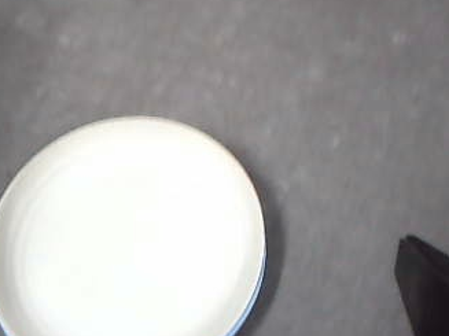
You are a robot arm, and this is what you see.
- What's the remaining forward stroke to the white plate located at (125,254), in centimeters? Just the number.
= 28.9
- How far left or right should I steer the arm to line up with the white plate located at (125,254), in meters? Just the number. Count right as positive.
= -0.033
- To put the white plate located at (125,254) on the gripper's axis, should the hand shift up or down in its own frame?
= down
